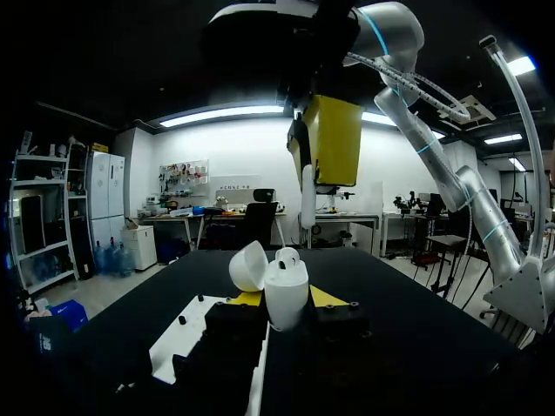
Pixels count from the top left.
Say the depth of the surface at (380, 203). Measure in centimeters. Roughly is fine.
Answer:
259cm
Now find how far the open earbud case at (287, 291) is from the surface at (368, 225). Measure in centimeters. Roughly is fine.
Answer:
269cm
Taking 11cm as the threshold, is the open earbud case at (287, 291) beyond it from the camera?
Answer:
Nope
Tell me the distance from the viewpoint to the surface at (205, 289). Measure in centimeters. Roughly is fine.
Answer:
37cm
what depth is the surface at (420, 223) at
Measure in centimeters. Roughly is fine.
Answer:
239cm
